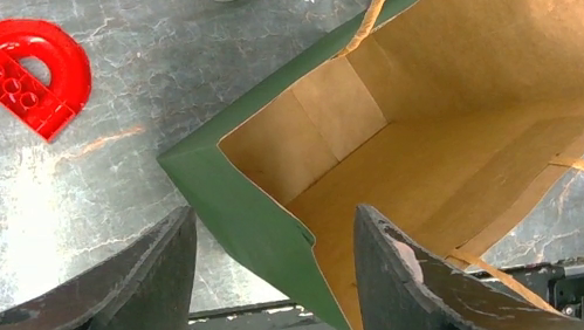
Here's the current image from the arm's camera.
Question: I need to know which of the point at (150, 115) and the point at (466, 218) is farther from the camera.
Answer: the point at (150, 115)

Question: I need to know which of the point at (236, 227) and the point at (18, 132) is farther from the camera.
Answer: the point at (18, 132)

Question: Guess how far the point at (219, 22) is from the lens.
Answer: 46.1 cm

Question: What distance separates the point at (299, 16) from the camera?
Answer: 48.8 cm

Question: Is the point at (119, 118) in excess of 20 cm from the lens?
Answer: yes

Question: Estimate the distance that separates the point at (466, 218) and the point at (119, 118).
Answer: 30.2 cm

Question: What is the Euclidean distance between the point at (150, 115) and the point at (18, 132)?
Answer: 10.6 cm

